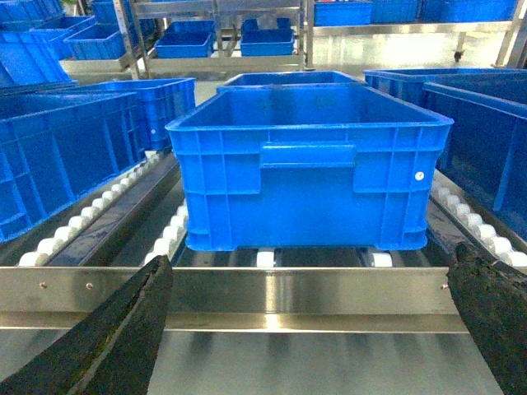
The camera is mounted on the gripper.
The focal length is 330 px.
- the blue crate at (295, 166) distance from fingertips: 26.3 cm.
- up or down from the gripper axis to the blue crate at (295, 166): Down.
